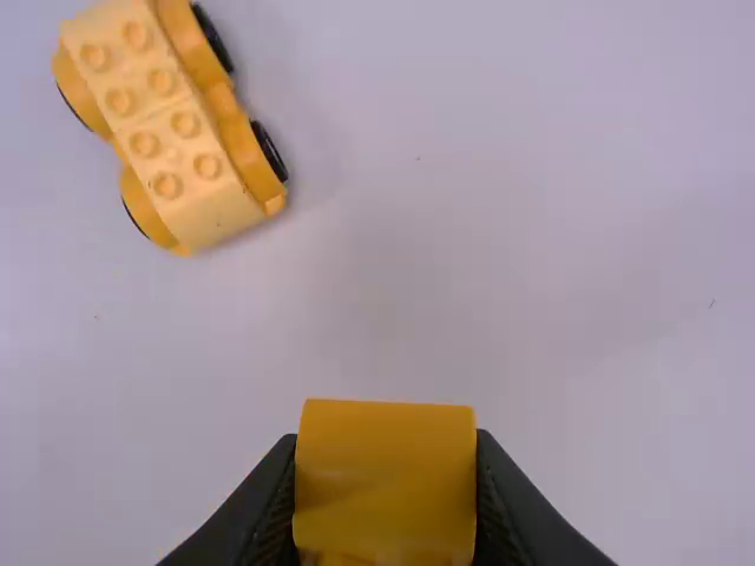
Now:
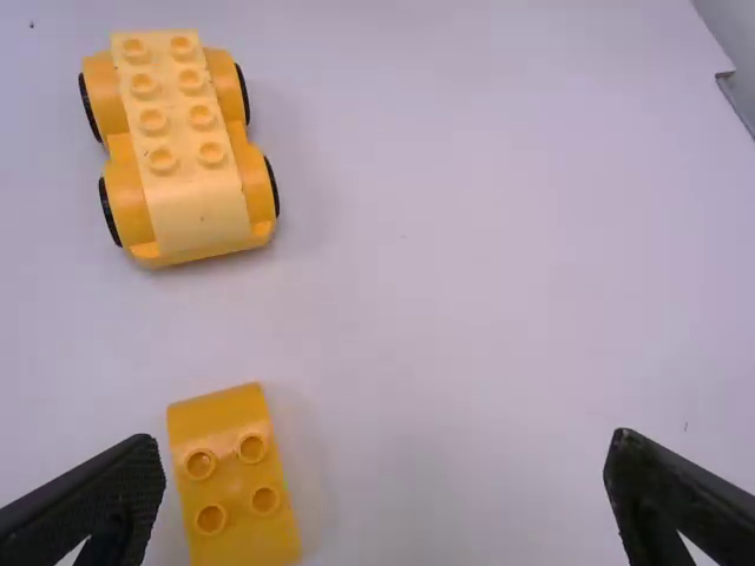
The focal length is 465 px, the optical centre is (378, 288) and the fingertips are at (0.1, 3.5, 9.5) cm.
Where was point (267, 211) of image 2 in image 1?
[272, 185]
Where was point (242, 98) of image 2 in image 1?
[214, 52]
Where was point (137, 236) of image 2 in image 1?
[167, 242]
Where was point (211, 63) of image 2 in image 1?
[166, 19]
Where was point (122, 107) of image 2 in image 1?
[107, 124]
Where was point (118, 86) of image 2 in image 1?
[95, 101]
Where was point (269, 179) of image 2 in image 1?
[264, 155]
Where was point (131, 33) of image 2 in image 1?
[81, 32]
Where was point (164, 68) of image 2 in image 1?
[130, 72]
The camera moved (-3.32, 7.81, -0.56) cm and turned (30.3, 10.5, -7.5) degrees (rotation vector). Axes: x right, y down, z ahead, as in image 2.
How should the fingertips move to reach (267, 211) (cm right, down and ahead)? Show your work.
In image 1: (272, 185)
Lens distortion: small
Without the rotation = (272, 185) rotated by (-30.3, -10.5, 7.5) degrees = (172, 418)
Parallax in y = 418 - 211 = 207 px
Pixels from centre = 418 - 288 = 130 px
Depth = (focal length * move down - pixels from centre * move ahead) / parallax = (465 * 7.81 - 130 * (-0.56)) / 207 = (3631.65 - (-72.8)) / 207 = 3704.45 / 207 = 17.9 cm
Right of the camera = (x - centre x) * depth / focal length = (267 - 378) * 17.9 / 465 = -4.3 cm
Down from the camera = (y - centre y) * depth / focal length = (211 - 288) * 17.9 / 465 = -3.0 cm
Offset = (right, down, depth) - fingertips = (-4.3, -3.0, 17.9) - (0.1, 3.5, 9.5) = (-4.4, -6.5, 8.4) cm
Would the fingertips close on that exact spot? no
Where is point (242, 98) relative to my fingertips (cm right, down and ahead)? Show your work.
In image 1: (214, 52)
Lens distortion: small
Without the rotation = (214, 52) rotated by (-30.3, -10.5, 7.5) degrees = (153, 285)
Parallax in y = 285 - 98 = 187 px
Pixels from centre = 285 - 288 = -3 px
Depth = (focal length * move down - pixels from centre * move ahead) / parallax = (465 * 7.81 - (-3) * (-0.56)) / 187 = (3631.65 - 1.68) / 187 = 3629.97 / 187 = 19.4 cm
Right of the camera = (x - centre x) * depth / focal length = (242 - 378) * 19.4 / 465 = -5.7 cm
Down from the camera = (y - centre y) * depth / focal length = (98 - 288) * 19.4 / 465 = -7.9 cm
Offset = (right, down, depth) - fingertips = (-5.7, -7.9, 19.4) - (0.1, 3.5, 9.5) = (-5.8, -11.4, 9.9) cm
Would the fingertips close on that exact spot? no
